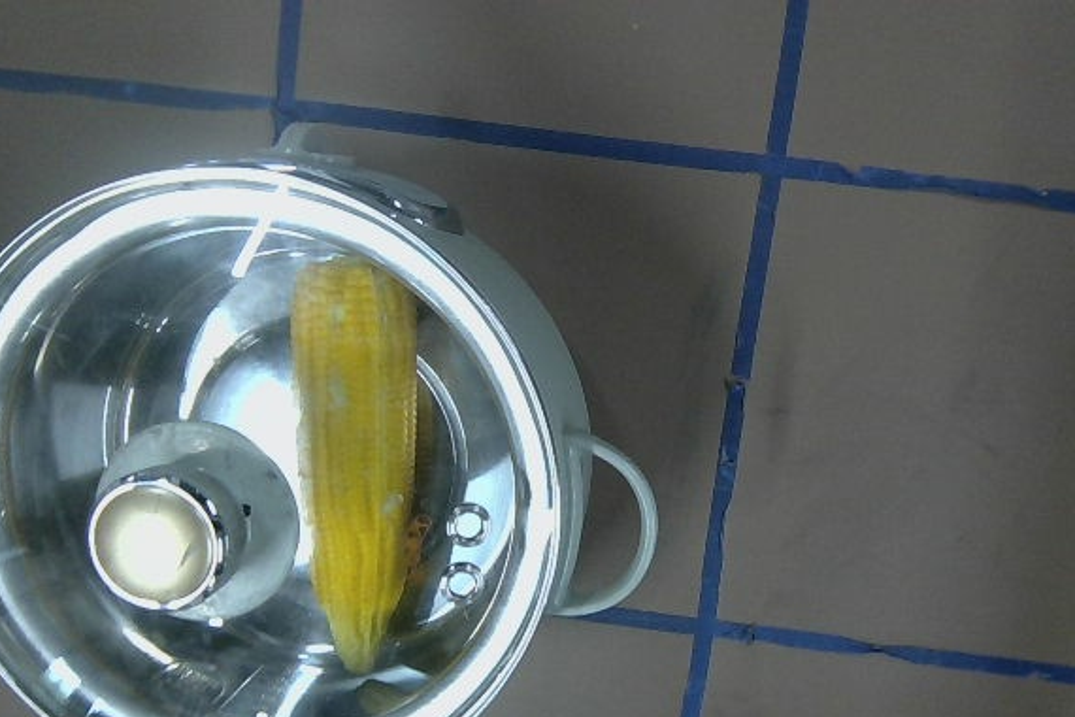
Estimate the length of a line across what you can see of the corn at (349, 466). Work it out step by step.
Actual span: about 4.5 cm
Endpoints: (302, 466), (413, 466)
Span in the image = 413 - 302 = 111 px
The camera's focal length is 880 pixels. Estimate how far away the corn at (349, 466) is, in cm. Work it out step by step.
Distance from the camera = focal length * actual span / span in the image = 880 * 4.5 / 111 = 35.7 cm
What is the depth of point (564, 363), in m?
0.383
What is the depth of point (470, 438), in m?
0.390
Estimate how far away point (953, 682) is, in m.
0.465
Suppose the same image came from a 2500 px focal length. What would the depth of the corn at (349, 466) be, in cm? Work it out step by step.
Distance from the camera = focal length * actual span / span in the image = 2500 * 4.5 / 111 = 101.4 cm
